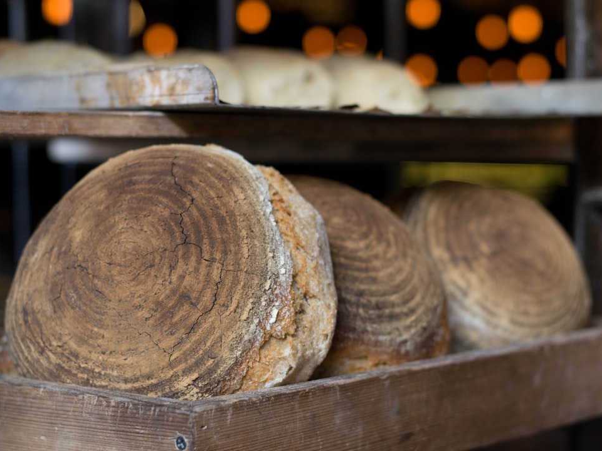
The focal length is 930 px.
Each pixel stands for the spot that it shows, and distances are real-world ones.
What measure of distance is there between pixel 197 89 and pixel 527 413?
0.97 m

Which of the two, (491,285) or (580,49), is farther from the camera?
(580,49)

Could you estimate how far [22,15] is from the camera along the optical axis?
4.72 m

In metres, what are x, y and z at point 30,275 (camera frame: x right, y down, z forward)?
(-0.45, 0.08, 1.55)

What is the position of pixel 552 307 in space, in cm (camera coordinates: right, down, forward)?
(57, 19, 211)

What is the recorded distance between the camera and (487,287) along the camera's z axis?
6.70 ft

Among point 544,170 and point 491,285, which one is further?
point 544,170

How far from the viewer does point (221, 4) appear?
4131mm

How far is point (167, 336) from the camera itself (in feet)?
4.53

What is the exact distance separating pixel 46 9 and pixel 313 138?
325 cm

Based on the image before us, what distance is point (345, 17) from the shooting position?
4940mm

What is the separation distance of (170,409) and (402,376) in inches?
19.9

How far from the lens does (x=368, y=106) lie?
247 centimetres

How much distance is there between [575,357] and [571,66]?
3.29 feet

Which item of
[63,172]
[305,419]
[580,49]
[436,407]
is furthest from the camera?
[63,172]

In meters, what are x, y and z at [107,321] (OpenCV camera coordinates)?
(-0.30, 0.15, 1.41)

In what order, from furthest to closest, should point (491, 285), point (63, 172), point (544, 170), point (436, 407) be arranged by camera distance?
point (544, 170) → point (63, 172) → point (491, 285) → point (436, 407)

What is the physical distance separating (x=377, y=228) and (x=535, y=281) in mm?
490

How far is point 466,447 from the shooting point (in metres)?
1.77

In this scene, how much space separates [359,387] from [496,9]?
185 inches

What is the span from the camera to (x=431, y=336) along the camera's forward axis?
180 cm

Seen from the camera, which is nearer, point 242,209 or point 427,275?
point 242,209

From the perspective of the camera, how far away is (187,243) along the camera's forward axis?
4.70 ft
